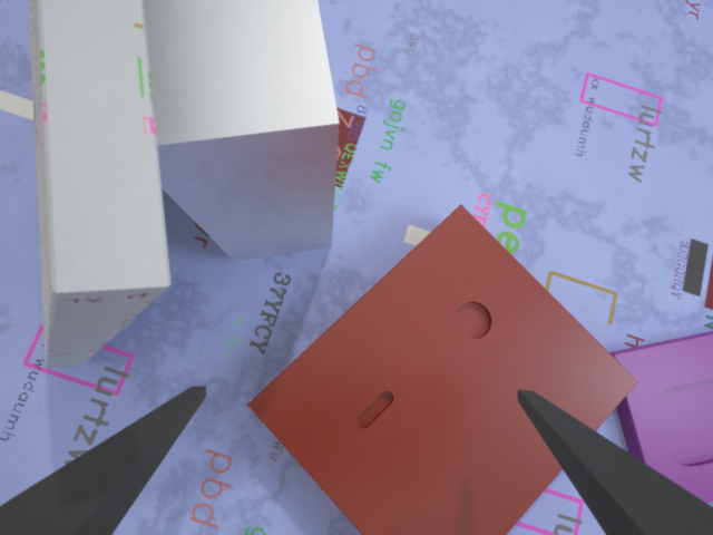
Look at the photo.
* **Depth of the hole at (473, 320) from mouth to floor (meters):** 0.004 meters
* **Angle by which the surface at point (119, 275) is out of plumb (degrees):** 60°
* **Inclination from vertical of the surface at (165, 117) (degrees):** 90°
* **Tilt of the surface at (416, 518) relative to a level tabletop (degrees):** 0°
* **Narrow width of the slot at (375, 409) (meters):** 0.006 meters
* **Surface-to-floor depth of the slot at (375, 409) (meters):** 0.004 meters
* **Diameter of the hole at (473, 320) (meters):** 0.017 meters
